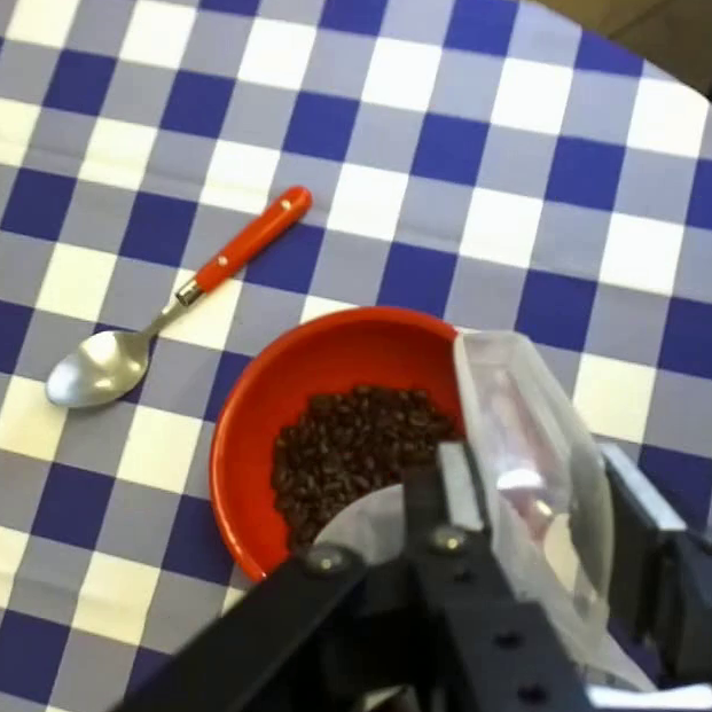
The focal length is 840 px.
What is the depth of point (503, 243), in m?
0.507
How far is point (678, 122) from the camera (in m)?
0.512
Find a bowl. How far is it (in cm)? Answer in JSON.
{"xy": [368, 345], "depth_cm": 46.2}
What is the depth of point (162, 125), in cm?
55.0
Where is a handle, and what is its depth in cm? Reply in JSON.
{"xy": [282, 213], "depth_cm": 51.3}
